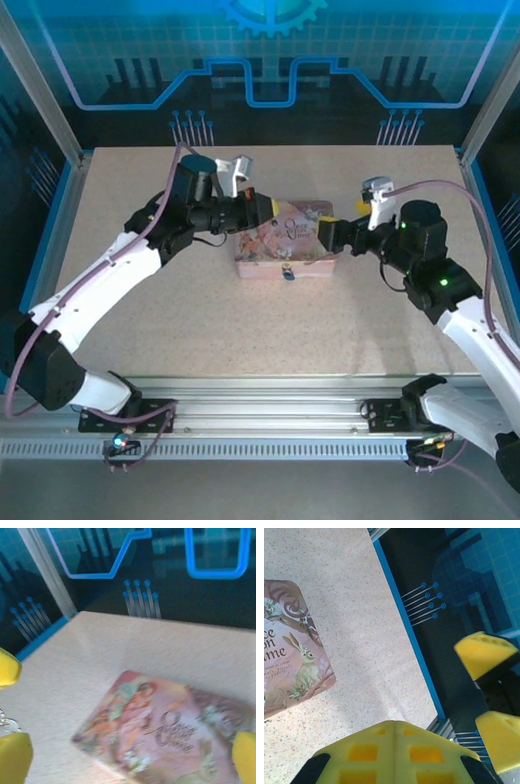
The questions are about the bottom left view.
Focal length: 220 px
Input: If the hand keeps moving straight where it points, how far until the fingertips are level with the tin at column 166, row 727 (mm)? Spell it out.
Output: One hundred eighty-seven millimetres
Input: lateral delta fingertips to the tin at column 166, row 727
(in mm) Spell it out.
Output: Right fifty-six millimetres
